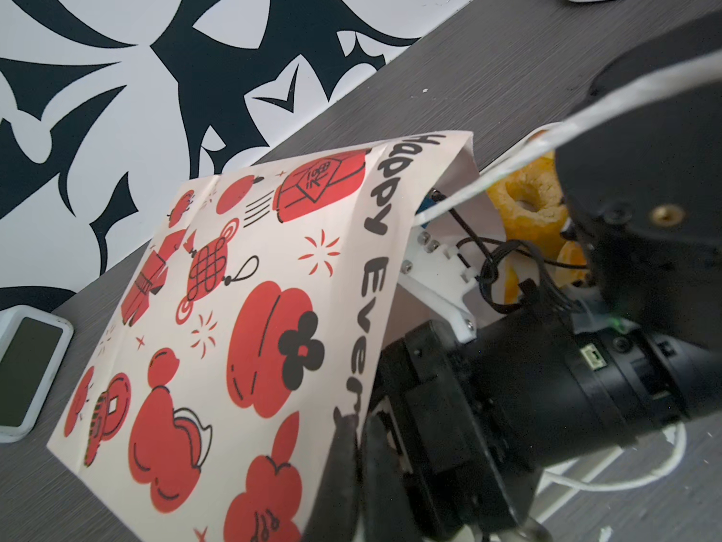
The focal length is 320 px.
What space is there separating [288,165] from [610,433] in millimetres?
190

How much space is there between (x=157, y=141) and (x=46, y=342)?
279mm

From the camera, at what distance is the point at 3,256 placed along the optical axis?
1.413 feet

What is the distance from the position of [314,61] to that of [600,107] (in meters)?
0.499

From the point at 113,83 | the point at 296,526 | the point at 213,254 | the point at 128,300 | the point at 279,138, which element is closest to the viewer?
the point at 296,526

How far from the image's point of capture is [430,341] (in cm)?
13.1

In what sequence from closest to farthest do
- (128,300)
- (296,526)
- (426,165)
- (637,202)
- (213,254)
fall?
(637,202) → (296,526) → (426,165) → (213,254) → (128,300)

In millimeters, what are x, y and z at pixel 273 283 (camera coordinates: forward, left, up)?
(153, 42, -5)

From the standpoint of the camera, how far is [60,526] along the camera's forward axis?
12.43 inches

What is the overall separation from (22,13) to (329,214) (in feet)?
1.414

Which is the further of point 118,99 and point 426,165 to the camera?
point 118,99

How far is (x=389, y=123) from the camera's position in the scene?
0.433 m

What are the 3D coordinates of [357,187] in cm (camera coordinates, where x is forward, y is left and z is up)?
(14.3, 0.2, 3.5)

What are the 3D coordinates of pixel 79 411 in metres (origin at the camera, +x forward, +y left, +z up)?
(0.215, 0.188, -0.087)

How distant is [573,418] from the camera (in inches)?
4.69

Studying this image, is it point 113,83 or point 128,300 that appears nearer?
point 128,300

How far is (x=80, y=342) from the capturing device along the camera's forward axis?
0.425m

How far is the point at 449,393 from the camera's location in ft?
0.400

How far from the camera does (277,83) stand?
1.544 feet

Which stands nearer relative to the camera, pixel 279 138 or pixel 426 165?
pixel 426 165

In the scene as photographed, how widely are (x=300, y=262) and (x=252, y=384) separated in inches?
2.07

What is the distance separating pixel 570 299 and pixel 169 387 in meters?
0.196

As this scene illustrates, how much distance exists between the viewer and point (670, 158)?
65mm
